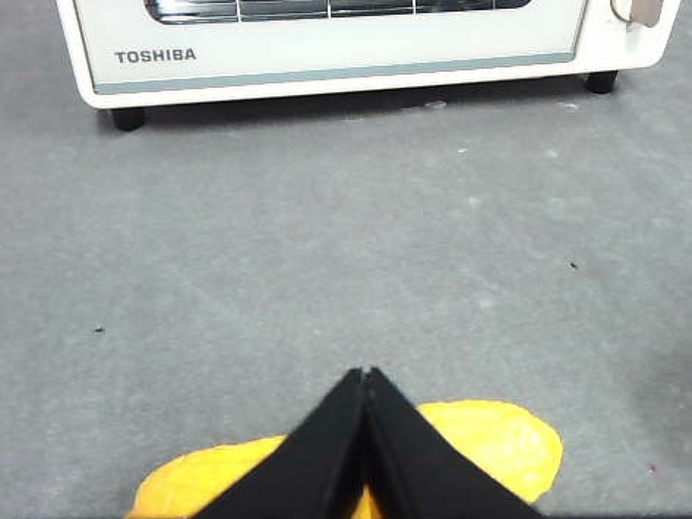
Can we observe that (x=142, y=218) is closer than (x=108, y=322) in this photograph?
No

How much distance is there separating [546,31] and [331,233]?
196 mm

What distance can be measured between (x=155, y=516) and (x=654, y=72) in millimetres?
476

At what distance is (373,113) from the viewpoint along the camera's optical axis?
434 mm

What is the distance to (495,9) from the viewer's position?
39.2cm

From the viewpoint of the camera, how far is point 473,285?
30.7 cm

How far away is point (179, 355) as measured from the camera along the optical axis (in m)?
0.27

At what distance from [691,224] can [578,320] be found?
0.11 metres

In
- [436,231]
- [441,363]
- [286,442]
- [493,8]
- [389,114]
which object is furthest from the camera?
[389,114]

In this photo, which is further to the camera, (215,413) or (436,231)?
(436,231)

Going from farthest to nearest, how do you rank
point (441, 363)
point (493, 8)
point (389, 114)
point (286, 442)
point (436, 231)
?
1. point (389, 114)
2. point (493, 8)
3. point (436, 231)
4. point (441, 363)
5. point (286, 442)

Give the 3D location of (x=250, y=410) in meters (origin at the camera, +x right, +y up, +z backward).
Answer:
(-0.036, -0.057, -0.252)

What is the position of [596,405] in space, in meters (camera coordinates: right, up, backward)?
(0.097, -0.057, -0.256)

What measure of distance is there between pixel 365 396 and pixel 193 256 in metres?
0.22

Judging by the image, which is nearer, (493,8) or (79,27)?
(79,27)

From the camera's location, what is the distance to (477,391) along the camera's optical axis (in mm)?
261

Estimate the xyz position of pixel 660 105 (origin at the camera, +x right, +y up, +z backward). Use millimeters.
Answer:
(217, 106, -454)

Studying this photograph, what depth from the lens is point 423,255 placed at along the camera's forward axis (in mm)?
325

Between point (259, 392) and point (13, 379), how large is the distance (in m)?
0.10

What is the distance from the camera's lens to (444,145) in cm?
40.5

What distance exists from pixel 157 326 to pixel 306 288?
0.07 metres

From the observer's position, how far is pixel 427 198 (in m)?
0.36

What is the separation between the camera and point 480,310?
11.64 inches
